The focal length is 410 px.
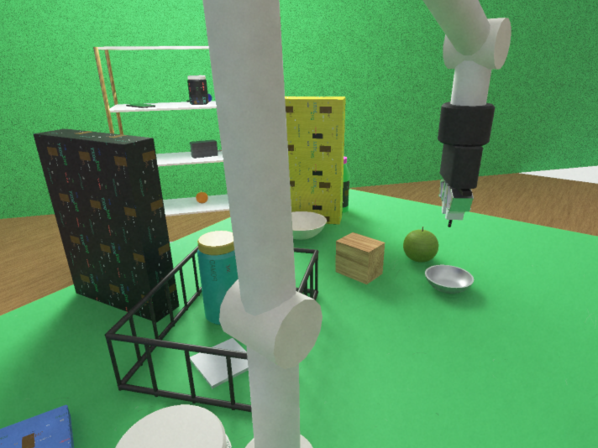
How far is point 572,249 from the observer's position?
34.32 inches

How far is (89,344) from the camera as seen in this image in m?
0.604

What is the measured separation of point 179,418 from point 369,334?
1.164 feet

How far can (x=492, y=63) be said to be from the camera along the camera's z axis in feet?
1.584

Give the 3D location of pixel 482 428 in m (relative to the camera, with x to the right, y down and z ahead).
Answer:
(0.208, 0.232, 0.457)

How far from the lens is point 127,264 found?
63.2cm

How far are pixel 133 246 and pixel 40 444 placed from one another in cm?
27.0

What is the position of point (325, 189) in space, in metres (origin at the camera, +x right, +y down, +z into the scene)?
(0.064, -0.084, 0.990)

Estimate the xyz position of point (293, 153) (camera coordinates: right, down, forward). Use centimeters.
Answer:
(-1.3, -16.6, 97.3)

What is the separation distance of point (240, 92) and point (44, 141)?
524 millimetres

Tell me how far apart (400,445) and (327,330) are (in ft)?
0.696

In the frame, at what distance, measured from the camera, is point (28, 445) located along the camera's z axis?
42.7 centimetres

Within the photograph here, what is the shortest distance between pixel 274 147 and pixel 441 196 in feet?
1.383

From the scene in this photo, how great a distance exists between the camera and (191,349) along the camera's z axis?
1.516 ft

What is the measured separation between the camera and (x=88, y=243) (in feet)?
2.171

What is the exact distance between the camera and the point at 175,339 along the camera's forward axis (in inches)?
24.10

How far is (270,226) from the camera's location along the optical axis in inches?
10.68
